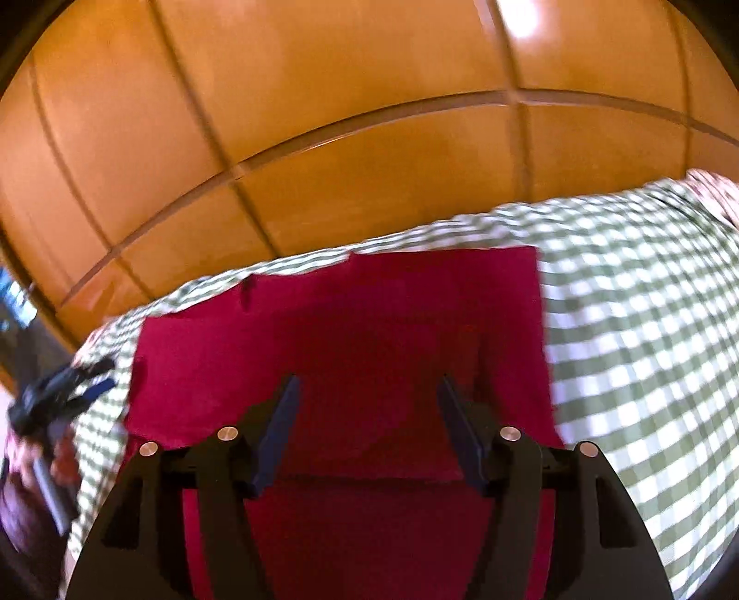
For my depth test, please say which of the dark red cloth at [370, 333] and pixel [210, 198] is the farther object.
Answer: pixel [210, 198]
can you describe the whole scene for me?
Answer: a dark red cloth is spread out and partly folded on a green and white checked sheet, in front of a shiny orange-brown paneled surface. two black gripper jaws reach in from the bottom of the view. at the left edge, a blurry hand is holding another dark gripper-like device.
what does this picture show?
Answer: a dark red piece of cloth lies partly folded on a checked sheet, with black gripper jaws in front of it.
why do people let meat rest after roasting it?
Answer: resting helps the meat hold on to its juices when you cut it.
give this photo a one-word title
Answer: fabric
